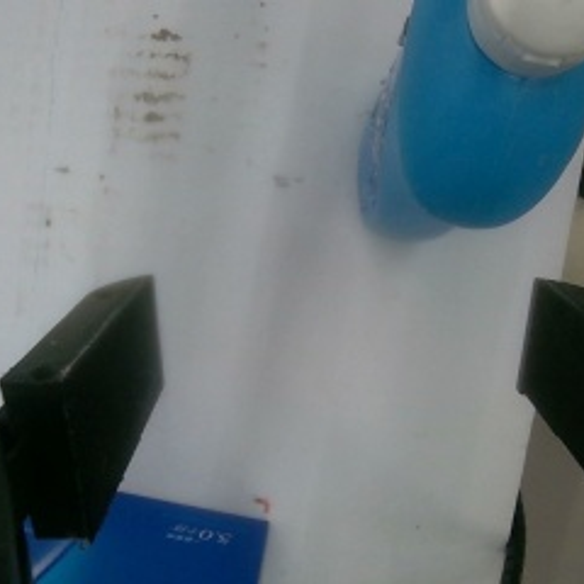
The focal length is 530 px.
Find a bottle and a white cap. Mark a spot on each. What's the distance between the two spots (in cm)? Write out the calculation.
Bottle: at (495, 83), depth ≈ 12.1 cm
White cap: at (538, 35), depth ≈ 10.7 cm
Gap in the image plane ≈ 0.5 cm
Depth gap = 12.1 − 10.7 = 1.4 cm
Straight-line distance = √(gap in the image plane² + depth gap²) = √(0.5² + 1.4²) = 1.5 cm
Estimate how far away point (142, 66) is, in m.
0.296
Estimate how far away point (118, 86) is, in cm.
29.8
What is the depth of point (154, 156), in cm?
29.9
